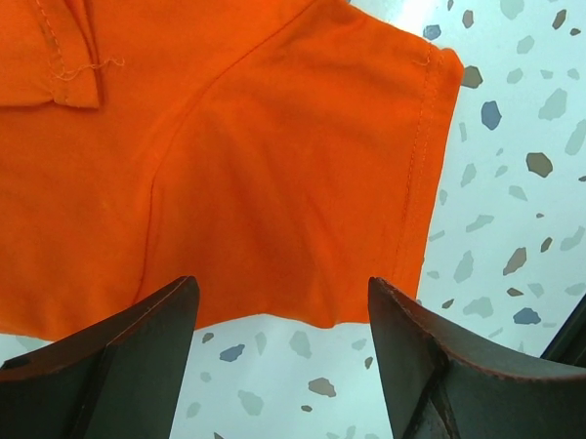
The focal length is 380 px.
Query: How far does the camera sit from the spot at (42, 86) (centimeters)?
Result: 16.8 cm or so.
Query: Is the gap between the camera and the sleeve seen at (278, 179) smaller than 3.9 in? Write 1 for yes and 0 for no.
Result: 0
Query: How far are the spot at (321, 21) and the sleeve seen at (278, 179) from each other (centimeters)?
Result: About 7.8 cm, straight-line.
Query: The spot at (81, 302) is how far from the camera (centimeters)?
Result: Roughly 19.9 cm.
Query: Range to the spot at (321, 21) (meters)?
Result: It's roughly 0.179 m from the lens.
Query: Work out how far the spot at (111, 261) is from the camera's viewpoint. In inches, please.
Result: 7.7 in, roughly.
